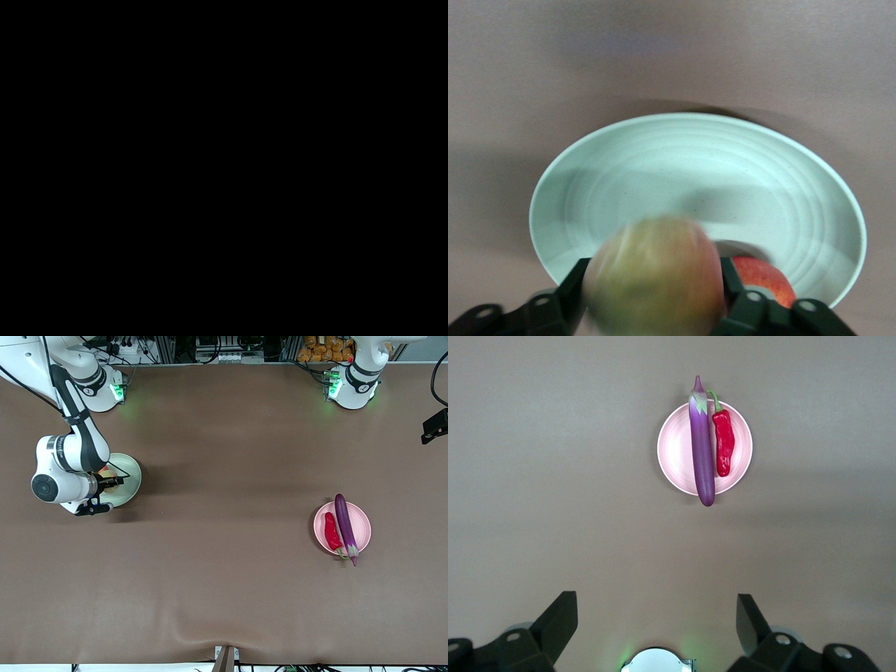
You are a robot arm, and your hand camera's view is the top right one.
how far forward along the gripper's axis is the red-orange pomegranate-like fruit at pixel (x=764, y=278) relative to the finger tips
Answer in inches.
~0.5 inches

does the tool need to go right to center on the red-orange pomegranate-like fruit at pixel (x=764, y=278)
yes

